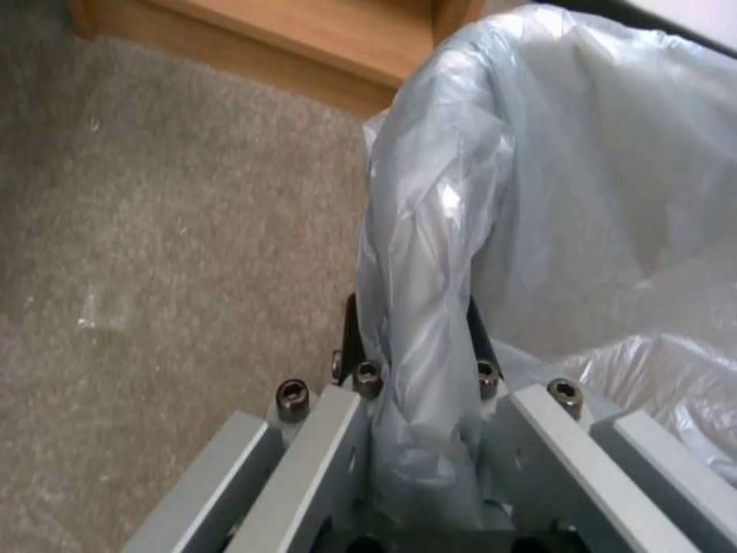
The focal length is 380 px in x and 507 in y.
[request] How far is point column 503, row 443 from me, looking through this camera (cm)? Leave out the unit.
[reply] 8.9
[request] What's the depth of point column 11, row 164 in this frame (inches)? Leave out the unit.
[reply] 12.9
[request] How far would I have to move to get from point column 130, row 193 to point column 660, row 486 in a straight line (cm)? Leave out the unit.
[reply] 40.6
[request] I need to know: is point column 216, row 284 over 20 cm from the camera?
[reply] yep
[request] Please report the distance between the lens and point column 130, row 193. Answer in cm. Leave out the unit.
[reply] 34.8
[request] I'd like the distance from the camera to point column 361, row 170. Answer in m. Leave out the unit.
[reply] 0.433
